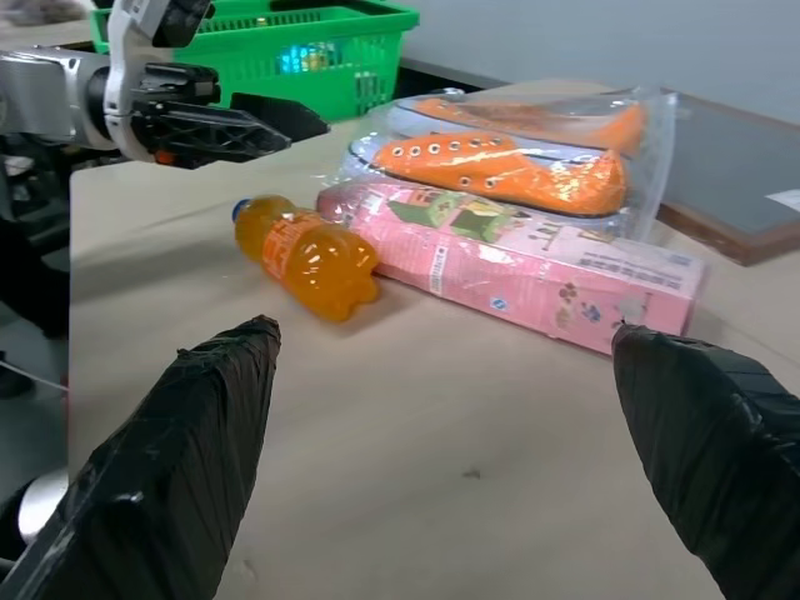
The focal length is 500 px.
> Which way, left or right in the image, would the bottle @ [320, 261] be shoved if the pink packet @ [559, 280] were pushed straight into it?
left
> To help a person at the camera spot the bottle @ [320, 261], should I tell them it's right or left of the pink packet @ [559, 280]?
left
